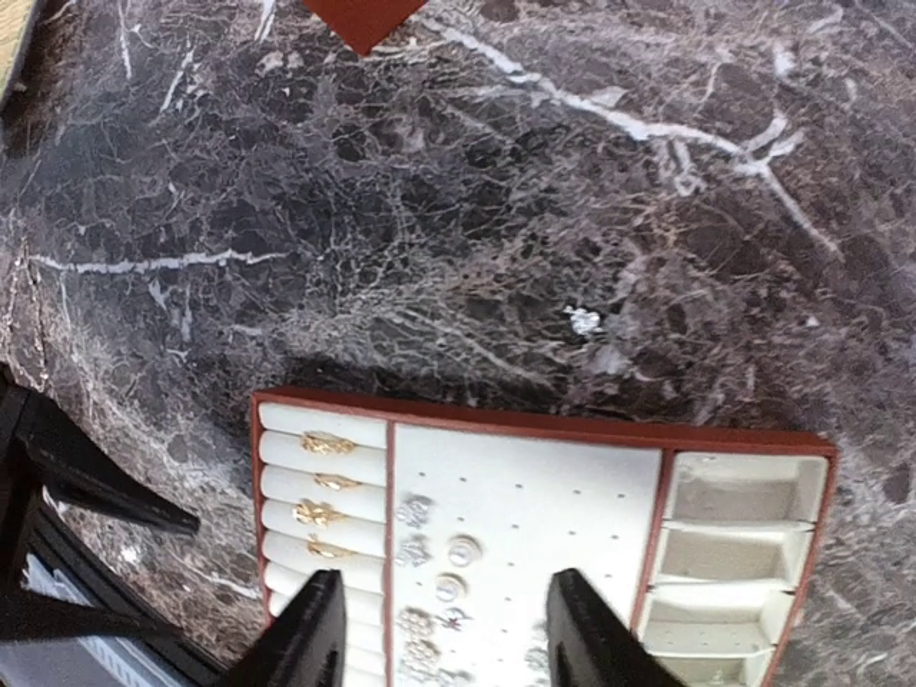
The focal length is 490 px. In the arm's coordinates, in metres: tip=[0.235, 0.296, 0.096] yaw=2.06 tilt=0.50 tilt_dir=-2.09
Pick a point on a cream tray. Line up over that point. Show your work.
Cream tray: at (447, 511)
Going straight down, the gripper lands at: (501, 498)
Offset right in the picture: about -0.018 m
Offset up in the picture: about -0.006 m
Picture right, in the arm's axes = (cos(yaw), sin(yaw)) = (cos(2.06), sin(2.06)) = (-0.470, 0.883)
Picture up, in the arm's axes = (-sin(yaw), cos(yaw)) = (-0.883, -0.470)
Move = offset right * picture right + offset up * picture up = -0.018 * (-0.470, 0.883) + (-0.006) * (-0.883, -0.470) = (0.014, -0.013) m
Goal = tip + move = (0.235, 0.296) + (0.014, -0.013) = (0.249, 0.283) m
Distance to move = sqrt(0.014^2 + (-0.013)^2) = 0.019 m
Lined up already (within 0.02 m)? 0.019 < 0.02, so yes
